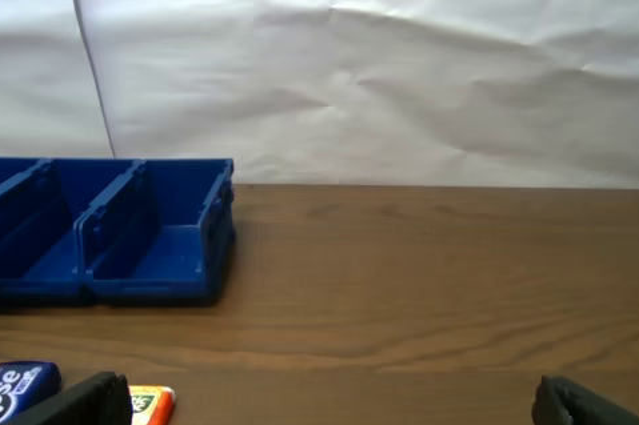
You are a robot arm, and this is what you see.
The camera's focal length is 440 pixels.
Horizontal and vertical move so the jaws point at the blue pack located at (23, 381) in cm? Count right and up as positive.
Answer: (-20.1, -13.3)
